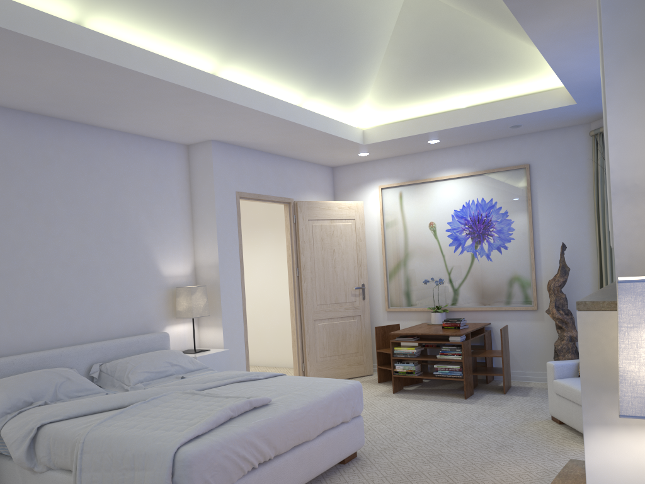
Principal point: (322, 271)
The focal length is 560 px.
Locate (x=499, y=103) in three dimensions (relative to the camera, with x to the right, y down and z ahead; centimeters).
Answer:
(156, -149, 492)

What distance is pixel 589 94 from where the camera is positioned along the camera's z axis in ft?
14.2

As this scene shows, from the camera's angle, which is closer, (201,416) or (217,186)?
(201,416)

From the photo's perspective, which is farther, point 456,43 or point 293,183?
point 293,183

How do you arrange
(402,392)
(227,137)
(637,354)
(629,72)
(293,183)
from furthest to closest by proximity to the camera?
(293,183), (402,392), (227,137), (629,72), (637,354)

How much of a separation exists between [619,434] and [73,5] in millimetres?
3226

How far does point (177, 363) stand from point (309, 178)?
2895mm

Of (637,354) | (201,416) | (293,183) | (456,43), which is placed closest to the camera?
(637,354)

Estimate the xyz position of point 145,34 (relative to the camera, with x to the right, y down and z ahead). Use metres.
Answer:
(-1.08, -1.45, 3.42)

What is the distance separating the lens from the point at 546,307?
5.56m

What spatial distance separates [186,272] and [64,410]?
7.03 ft

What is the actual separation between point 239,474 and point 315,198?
4.22 meters

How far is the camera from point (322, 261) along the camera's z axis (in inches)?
244

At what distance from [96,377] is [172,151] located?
2.14 metres

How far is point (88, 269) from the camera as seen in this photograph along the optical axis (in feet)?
14.1

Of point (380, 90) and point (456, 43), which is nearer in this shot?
point (456, 43)

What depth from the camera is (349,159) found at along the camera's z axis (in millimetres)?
6400

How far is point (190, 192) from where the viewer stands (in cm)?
523

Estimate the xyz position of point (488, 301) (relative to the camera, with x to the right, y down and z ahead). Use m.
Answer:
(1.74, 0.31, 5.86)

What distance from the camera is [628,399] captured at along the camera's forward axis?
50.6 inches

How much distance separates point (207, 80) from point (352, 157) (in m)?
2.75

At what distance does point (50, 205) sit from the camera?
13.3ft

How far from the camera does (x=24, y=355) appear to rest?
12.2 feet
